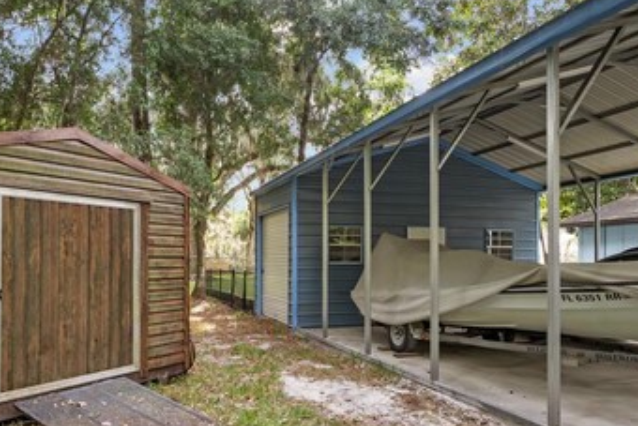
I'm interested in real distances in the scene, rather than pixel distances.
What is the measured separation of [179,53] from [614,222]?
1150 cm

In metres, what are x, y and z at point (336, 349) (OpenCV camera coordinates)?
(0.25, 2.21, 7.93)

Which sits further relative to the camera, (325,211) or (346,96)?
(346,96)

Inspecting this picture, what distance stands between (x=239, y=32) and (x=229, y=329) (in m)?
7.96

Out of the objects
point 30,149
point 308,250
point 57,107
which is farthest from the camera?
point 57,107

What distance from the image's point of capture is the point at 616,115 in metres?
7.59

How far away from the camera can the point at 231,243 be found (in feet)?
148

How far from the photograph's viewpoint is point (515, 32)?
647 inches

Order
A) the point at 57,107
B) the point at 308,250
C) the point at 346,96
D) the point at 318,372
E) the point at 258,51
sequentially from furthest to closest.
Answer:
the point at 346,96
the point at 258,51
the point at 57,107
the point at 308,250
the point at 318,372

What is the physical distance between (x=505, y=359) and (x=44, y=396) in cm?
606

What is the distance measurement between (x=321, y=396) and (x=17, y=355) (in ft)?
10.1

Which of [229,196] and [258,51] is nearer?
[258,51]

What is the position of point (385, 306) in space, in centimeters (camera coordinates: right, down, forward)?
(95, 142, 750)

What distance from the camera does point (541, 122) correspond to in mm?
8224

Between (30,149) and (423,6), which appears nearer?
(30,149)

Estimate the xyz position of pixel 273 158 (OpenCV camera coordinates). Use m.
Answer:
(-1.67, -1.79, 17.55)

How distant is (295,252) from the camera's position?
32.3 ft

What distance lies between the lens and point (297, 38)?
15.6 m

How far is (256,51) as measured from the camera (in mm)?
14063

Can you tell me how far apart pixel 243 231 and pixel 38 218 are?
2997 centimetres

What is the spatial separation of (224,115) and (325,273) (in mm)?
7902

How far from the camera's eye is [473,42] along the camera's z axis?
17.4 metres

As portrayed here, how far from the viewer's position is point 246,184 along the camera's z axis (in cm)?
2048
